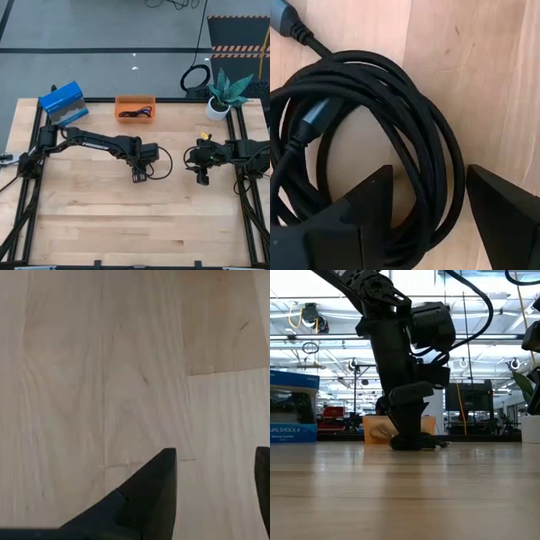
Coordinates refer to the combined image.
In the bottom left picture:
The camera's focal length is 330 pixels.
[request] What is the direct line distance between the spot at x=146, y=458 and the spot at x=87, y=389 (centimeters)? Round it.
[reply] 5
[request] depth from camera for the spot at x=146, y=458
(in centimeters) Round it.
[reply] 17
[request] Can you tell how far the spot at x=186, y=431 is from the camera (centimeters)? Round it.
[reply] 17
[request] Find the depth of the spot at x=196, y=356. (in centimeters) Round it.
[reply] 18
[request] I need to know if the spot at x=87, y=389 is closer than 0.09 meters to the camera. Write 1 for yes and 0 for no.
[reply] 0
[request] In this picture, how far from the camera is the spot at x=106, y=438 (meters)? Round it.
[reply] 0.17
